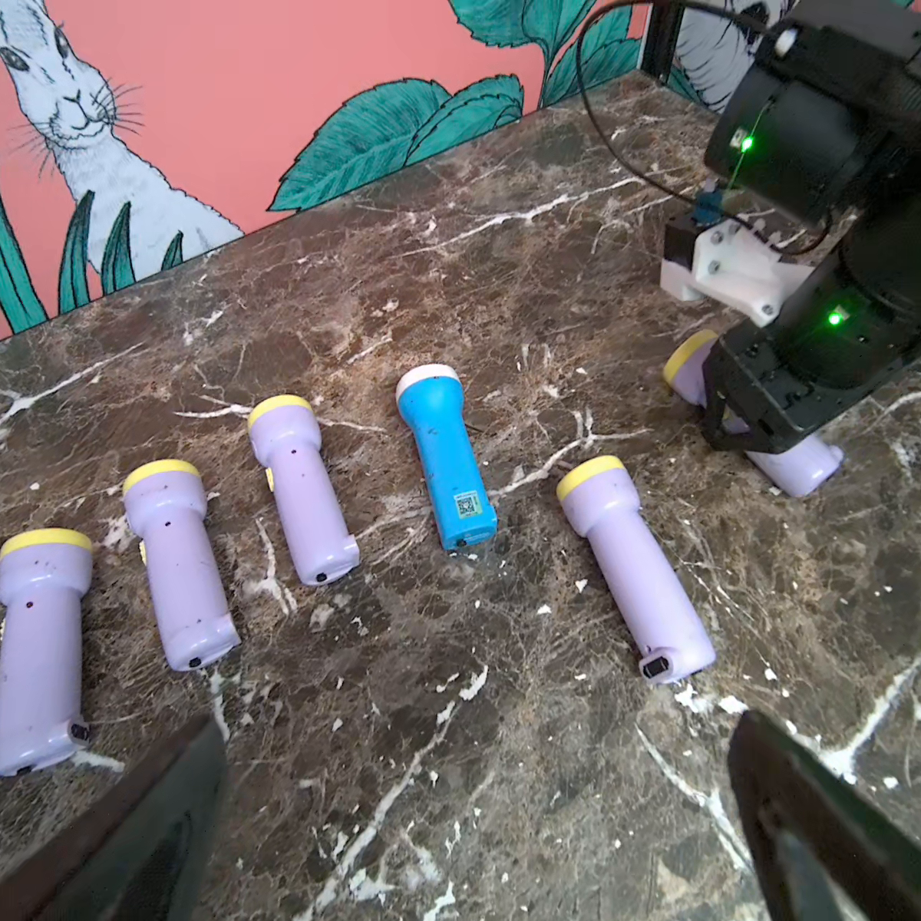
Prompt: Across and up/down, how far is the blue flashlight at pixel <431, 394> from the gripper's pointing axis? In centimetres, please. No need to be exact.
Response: 3 cm to the left, then 4 cm down.

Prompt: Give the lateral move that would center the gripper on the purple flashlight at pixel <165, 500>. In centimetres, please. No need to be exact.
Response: 19 cm to the left.

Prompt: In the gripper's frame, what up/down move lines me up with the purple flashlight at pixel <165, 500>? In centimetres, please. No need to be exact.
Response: 9 cm down.

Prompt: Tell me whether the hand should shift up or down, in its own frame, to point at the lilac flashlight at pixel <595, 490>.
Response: Down.

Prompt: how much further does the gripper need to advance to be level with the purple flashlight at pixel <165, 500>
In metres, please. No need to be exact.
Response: 0.21 m.

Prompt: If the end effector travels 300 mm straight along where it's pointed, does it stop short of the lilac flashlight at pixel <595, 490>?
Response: No.

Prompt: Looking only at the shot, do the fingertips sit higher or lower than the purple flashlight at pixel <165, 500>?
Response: Lower.

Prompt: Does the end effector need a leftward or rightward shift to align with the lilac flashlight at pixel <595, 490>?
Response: Right.

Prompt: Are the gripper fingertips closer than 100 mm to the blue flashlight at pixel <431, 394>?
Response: No.

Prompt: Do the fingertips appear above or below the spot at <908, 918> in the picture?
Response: Above.

